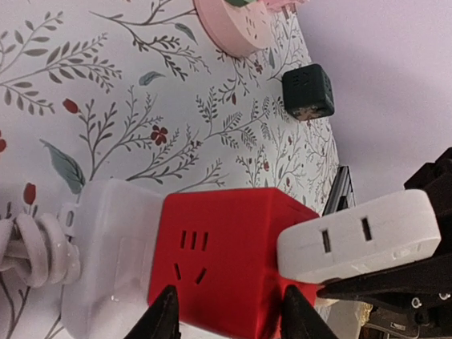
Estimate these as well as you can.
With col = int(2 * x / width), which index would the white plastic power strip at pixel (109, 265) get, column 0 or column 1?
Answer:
column 0
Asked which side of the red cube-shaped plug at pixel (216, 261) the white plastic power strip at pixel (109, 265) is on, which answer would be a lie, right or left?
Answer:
right
